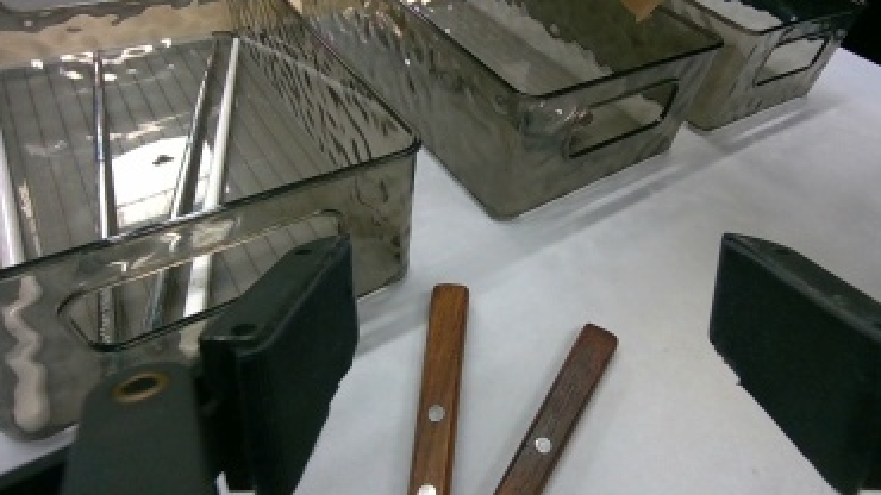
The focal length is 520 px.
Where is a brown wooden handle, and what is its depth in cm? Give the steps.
Position in the image: (527, 472)
Edges: (536, 416), (570, 434)
Size in the image = √((570 − 536)² + (434 − 416)²) = 38 px
Real size ≈ 1.4 cm
Distance = focal length × real size ÷ size in the image = 520 × 1.4 ÷ 38 = 19.2 cm
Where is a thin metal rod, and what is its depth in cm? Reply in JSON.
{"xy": [184, 191], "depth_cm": 25.4}
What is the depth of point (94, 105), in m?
0.29
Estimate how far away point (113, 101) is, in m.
0.30
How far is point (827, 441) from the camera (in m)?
0.07
